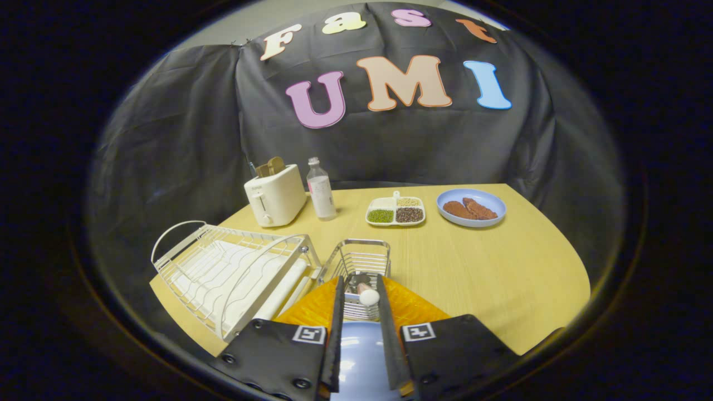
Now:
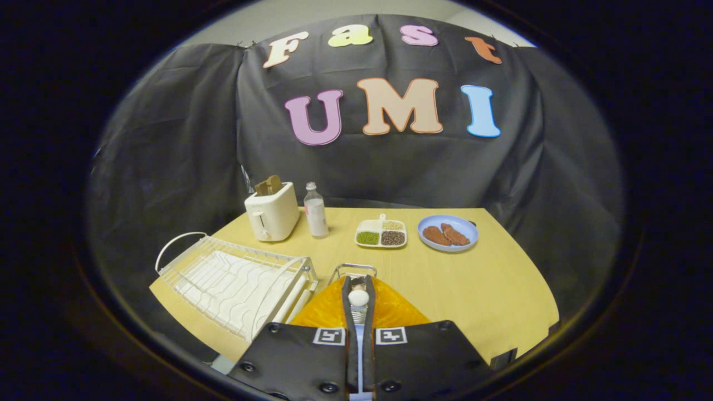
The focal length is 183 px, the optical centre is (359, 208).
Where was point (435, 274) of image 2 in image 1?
[462, 253]
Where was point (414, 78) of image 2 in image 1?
[414, 55]
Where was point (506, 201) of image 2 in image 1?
[527, 177]
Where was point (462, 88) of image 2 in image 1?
[464, 63]
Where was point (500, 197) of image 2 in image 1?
[521, 173]
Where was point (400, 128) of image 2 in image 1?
[407, 102]
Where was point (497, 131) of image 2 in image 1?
[508, 103]
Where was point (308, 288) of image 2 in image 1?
[308, 276]
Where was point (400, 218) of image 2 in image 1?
[416, 194]
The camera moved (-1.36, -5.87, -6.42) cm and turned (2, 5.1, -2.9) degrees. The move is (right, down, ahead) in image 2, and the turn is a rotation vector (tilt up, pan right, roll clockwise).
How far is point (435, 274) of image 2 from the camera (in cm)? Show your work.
In image 1: (462, 253)
Lens distortion: too large to triangulate
Estimated depth ~ 37.4 cm
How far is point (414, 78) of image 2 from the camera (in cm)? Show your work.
In image 1: (414, 55)
Lens distortion: too large to triangulate
Estimated depth ~ 54.5 cm
